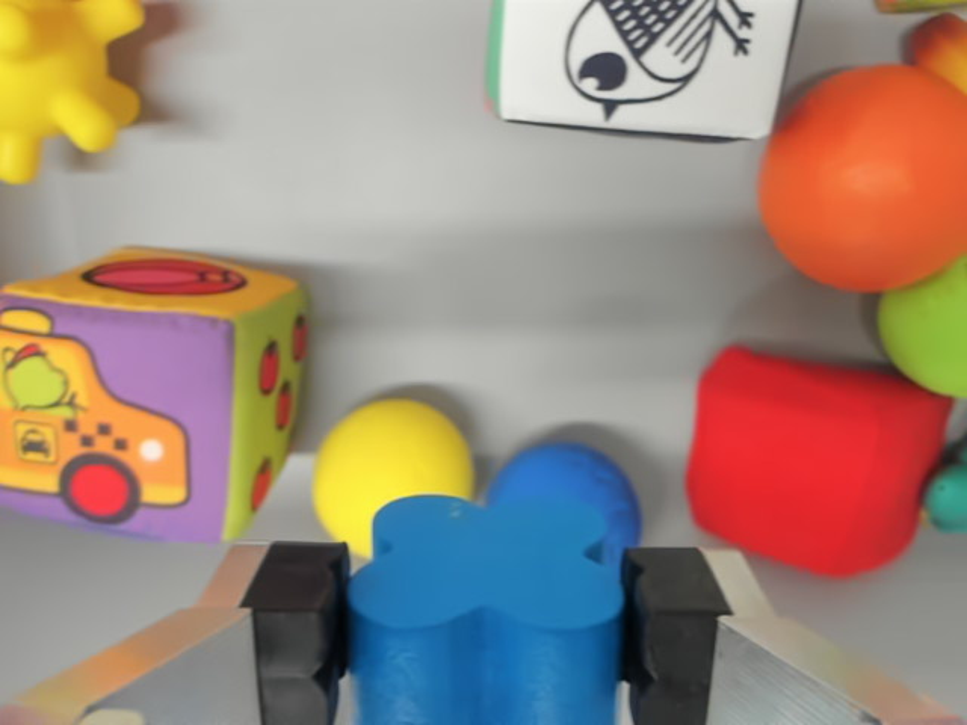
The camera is 302 mm above the table.
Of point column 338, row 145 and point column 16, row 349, point column 338, row 145 is lower.
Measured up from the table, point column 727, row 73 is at 79 mm.
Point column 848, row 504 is 50 mm above the table.
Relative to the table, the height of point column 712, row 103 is 78 mm.
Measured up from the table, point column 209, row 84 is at 0 mm.
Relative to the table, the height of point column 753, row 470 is 29 mm.
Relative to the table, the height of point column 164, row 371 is 82 mm.
